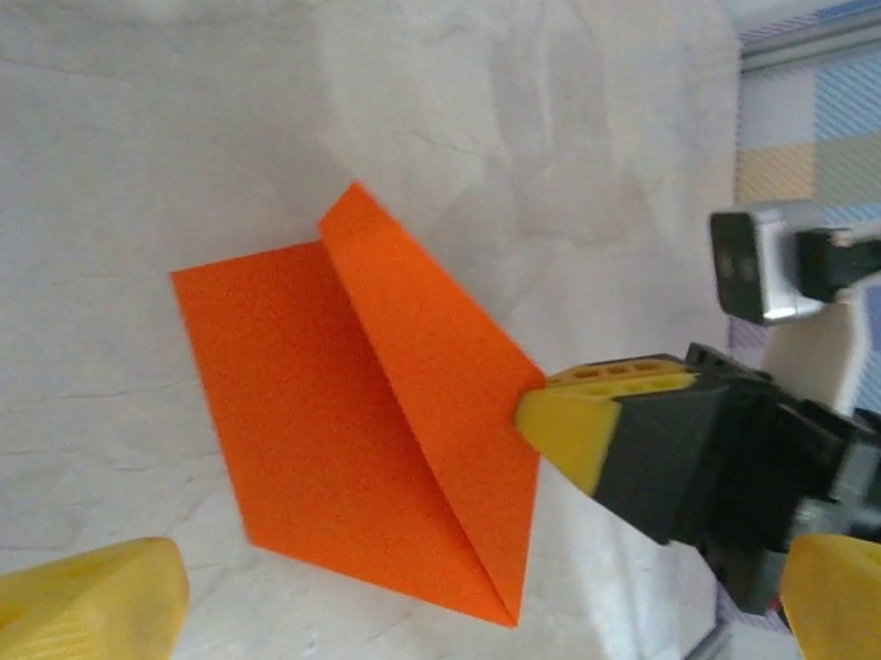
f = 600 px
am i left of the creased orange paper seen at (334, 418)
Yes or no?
no
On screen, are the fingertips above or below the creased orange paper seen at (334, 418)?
below
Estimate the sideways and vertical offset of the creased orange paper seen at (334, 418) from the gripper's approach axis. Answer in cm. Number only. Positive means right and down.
(-5.2, 4.6)
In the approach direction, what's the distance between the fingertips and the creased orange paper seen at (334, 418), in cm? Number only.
11.4
